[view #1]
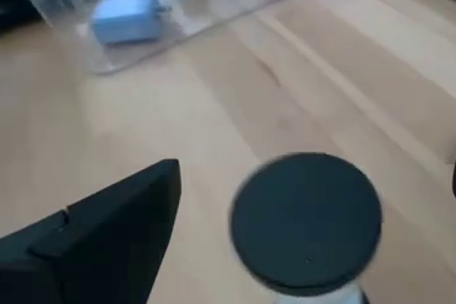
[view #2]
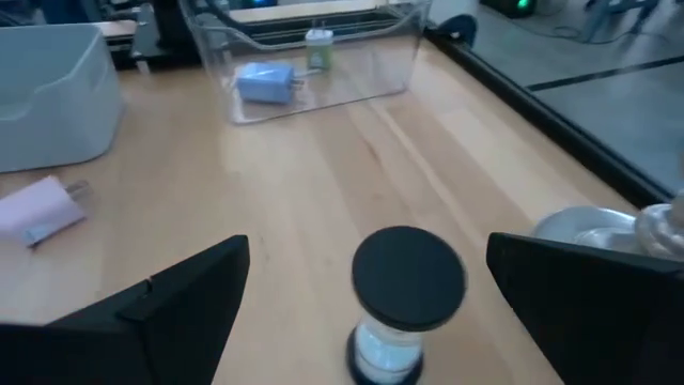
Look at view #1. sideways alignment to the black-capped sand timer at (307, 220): 0.4 cm to the left
